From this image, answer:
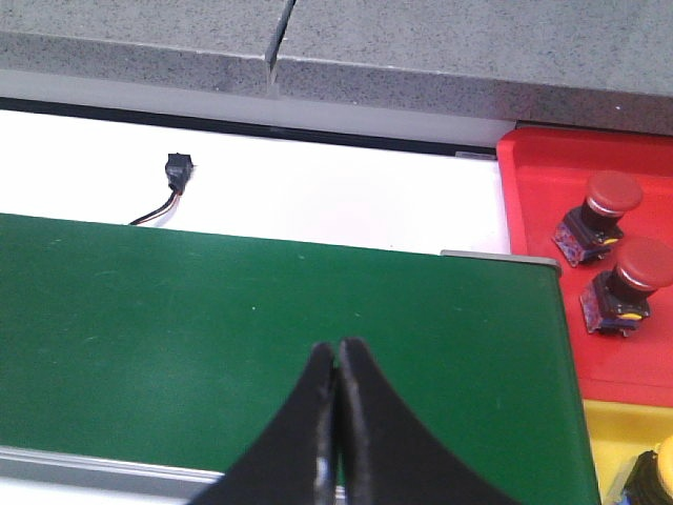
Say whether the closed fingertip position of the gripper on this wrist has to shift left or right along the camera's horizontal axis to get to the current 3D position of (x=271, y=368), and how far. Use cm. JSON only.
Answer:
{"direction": "left", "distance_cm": 3.8}

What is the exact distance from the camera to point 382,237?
43.7 centimetres

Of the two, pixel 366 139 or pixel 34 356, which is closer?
pixel 34 356

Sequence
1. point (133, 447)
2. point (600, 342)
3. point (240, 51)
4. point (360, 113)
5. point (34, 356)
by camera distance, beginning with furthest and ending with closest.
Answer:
1. point (360, 113)
2. point (240, 51)
3. point (600, 342)
4. point (34, 356)
5. point (133, 447)

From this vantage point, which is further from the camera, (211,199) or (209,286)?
(211,199)

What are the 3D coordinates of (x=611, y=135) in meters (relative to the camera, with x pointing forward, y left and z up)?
(0.454, -0.242, 0.091)

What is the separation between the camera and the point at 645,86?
416 mm

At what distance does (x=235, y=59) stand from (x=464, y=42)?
19.6 cm

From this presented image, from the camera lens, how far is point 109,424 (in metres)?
0.272

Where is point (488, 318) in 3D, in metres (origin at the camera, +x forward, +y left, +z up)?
(0.314, -0.094, -0.047)

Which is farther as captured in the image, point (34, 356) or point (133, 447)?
point (34, 356)

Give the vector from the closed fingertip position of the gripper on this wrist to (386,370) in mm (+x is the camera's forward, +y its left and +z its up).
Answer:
(177, -27, -42)

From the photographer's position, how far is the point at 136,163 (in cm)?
48.3

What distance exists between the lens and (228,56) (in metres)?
0.430

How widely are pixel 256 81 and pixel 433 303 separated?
25.3 centimetres

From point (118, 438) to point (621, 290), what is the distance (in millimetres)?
319

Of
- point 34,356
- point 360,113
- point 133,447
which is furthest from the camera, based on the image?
point 360,113

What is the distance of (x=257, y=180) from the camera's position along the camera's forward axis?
0.473 meters

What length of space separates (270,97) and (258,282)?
210mm

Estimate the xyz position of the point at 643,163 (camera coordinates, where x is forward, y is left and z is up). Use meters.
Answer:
(0.471, -0.279, 0.069)

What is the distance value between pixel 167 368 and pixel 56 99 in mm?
359

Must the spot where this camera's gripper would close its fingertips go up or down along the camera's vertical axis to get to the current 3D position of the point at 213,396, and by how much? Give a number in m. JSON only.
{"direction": "down", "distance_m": 0.053}

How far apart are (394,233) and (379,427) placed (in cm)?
36.6

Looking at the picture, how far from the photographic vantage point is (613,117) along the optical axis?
0.431m

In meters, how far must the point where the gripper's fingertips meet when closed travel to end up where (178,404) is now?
0.192

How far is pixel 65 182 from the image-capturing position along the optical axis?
467 mm

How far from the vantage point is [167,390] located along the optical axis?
283 mm
